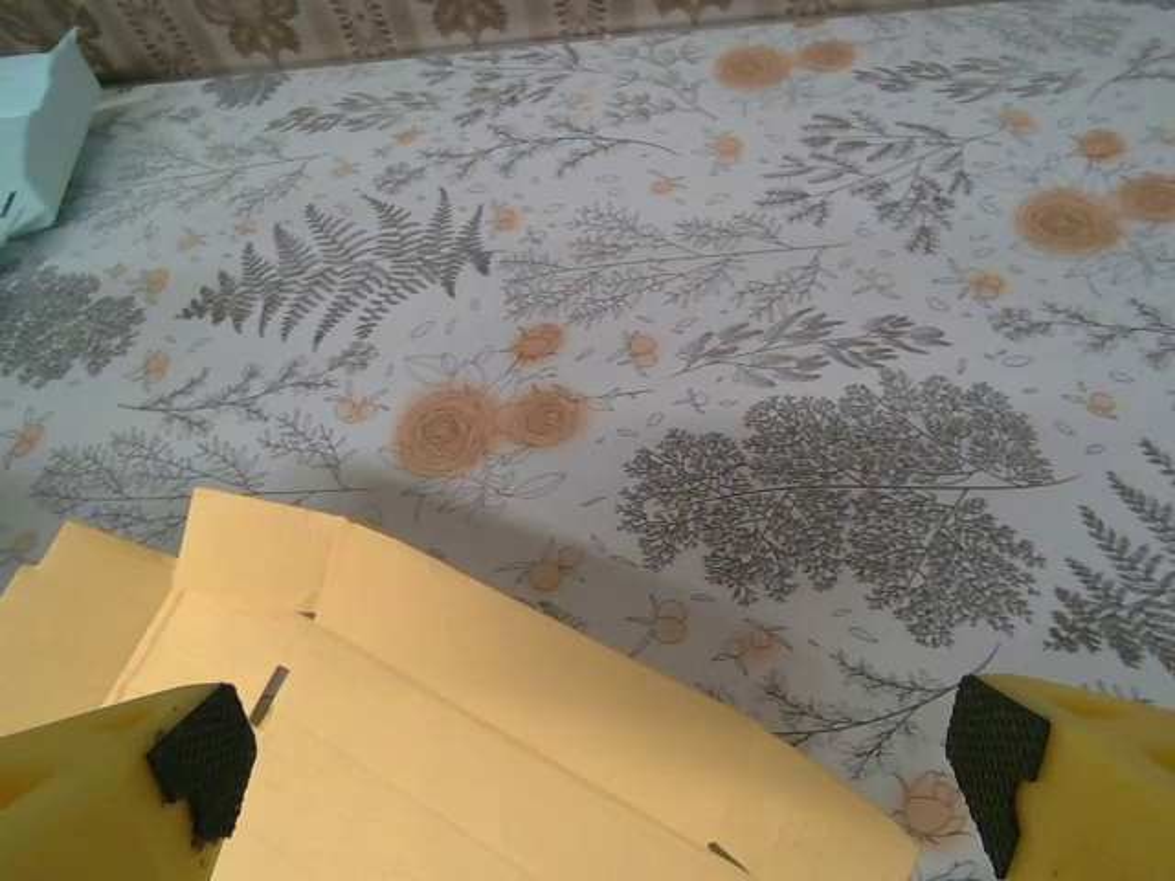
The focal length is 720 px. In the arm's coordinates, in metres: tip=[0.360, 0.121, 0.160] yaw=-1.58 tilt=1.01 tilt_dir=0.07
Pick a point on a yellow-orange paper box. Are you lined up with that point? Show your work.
Yellow-orange paper box: at (450, 738)
Going straight down, the gripper lands at: (661, 806)
Error right in the picture ≈ -0.064 m
Error up in the picture ≈ 0.021 m
Picture right, in the arm's axes = (cos(yaw), sin(yaw)) = (cos(-1.58), sin(-1.58)) = (-0.009, -1.000)
Picture up, in the arm's axes = (-sin(yaw), cos(yaw)) = (1.000, -0.009)
Move = error right · picture right + error up · picture up = -0.064 · (-0.009, -1.000) + 0.021 · (1.000, -0.009) = (0.022, 0.064) m
Target = tip + move = (0.360, 0.121) + (0.022, 0.064) = (0.382, 0.185) m
Length of the move = √(0.022² + 0.064²) = 0.068 m
Lined up (within 0.02 m)? 0.068 ≥ 0.02, so no
